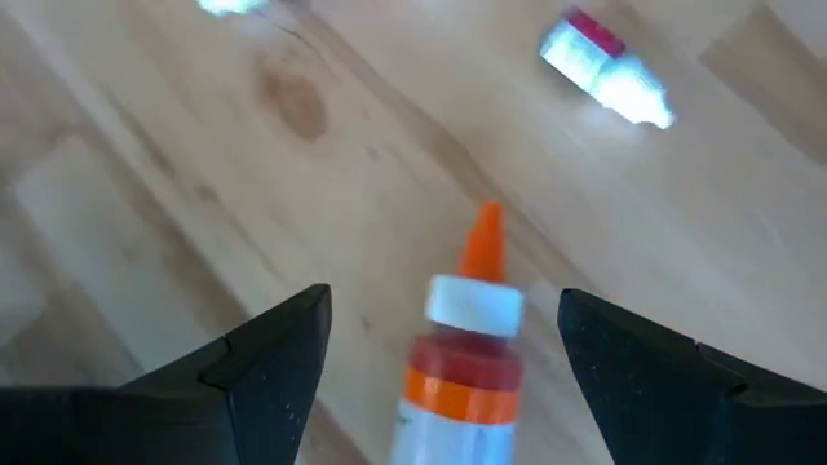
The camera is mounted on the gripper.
Operator: How far in front of the tool tip does the small white-and-red vial at [605, 71] sit along the approach axis, ignoring sideways offset?
(1) 73mm
(2) 112mm
(3) 172mm
(4) 48mm
Robot: (4) 48mm
Operator: Going by the picture from the wrist, should the gripper shift up or shift down to point at the small white-and-red vial at [605, 71]?
(1) up
(2) down
Robot: (1) up
Operator: how much to nudge the hand left or right for the small white-and-red vial at [605, 71]
(1) right: 51mm
(2) left: 51mm
Robot: (1) right: 51mm
